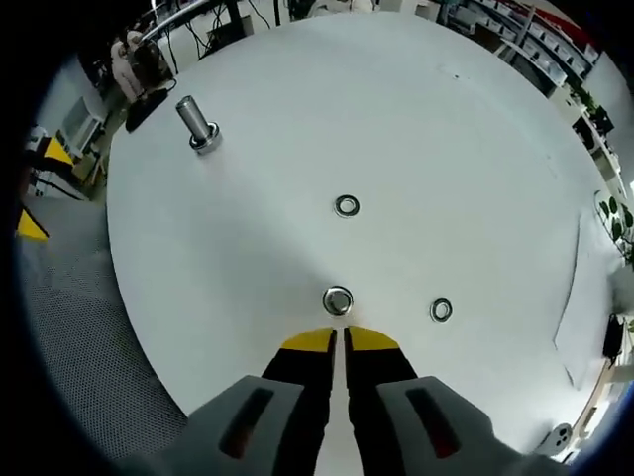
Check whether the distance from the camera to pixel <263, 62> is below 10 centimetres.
no
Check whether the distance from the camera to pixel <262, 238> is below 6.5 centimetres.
no
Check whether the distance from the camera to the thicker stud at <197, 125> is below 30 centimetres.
yes
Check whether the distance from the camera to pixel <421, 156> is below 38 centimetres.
yes
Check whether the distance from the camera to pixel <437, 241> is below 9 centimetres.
no
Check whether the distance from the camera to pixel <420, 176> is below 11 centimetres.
no
